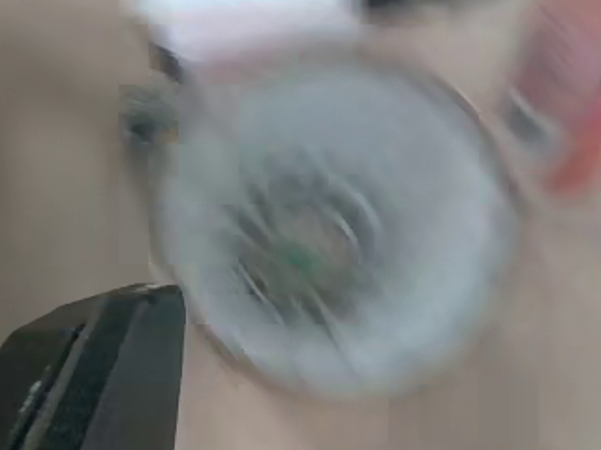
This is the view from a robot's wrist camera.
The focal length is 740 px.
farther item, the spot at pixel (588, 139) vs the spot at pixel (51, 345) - the spot at pixel (588, 139)
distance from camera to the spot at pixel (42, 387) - 0.069m
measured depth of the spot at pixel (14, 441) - 0.063m
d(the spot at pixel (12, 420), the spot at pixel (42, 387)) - 0.005m
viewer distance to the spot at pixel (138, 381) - 0.079m
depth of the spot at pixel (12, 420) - 0.065m
